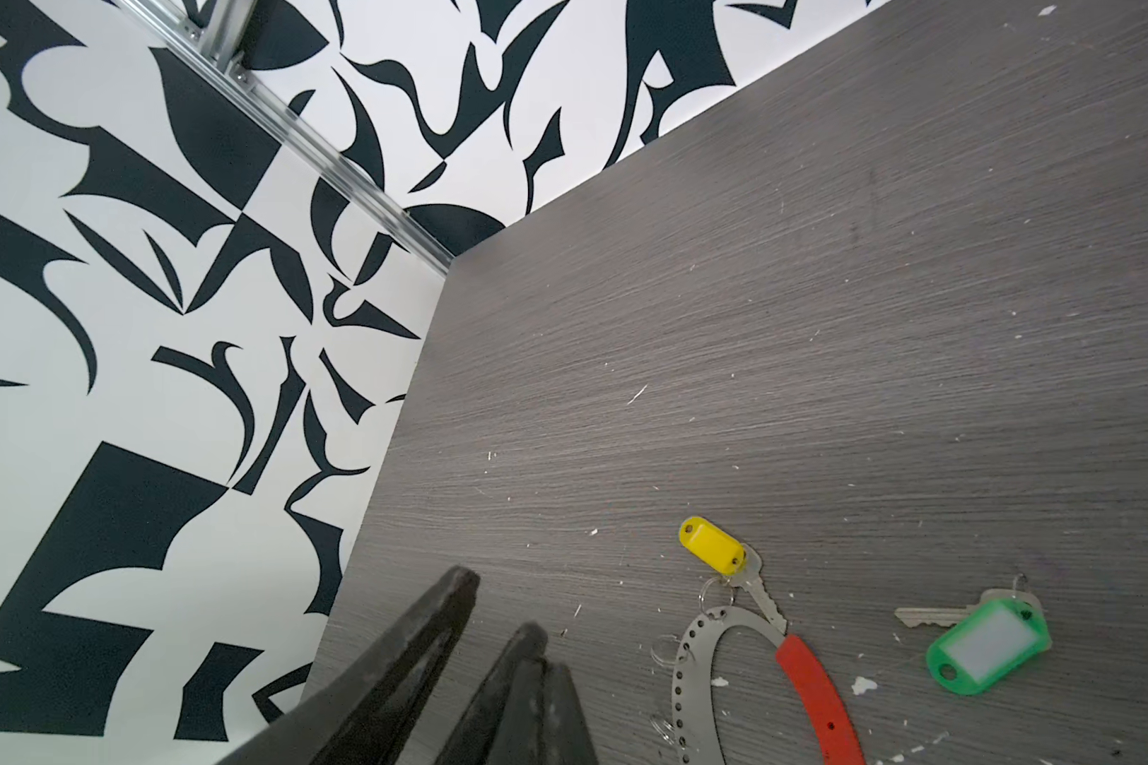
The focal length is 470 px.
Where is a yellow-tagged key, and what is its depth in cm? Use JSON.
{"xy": [703, 537], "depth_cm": 31.5}
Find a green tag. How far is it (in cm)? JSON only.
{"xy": [999, 636], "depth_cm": 20.8}
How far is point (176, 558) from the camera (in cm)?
56.8
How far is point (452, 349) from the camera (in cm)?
70.1
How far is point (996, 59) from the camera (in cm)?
32.7
